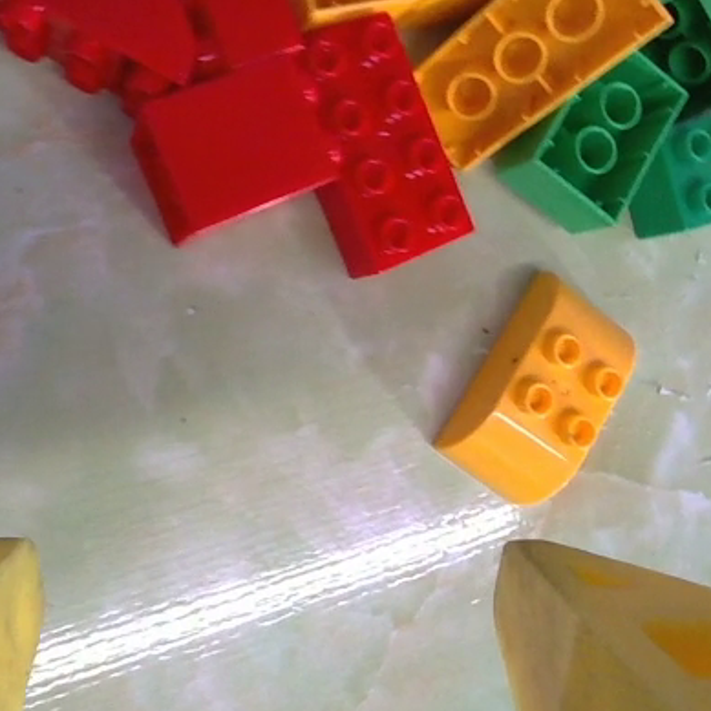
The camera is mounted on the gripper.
<question>Scanning the photo from the right edge inward, does the red lego at column 395, row 207 show up earlier than the small red studded plastic brick at column 233, row 143?
(A) yes
(B) no</question>
<answer>(A)</answer>
<question>If air were blown at the small red studded plastic brick at column 233, row 143 from the photo's middle outward, which way would the small red studded plastic brick at column 233, row 143 be pushed, left or right?
(A) right
(B) left</question>
<answer>(B)</answer>
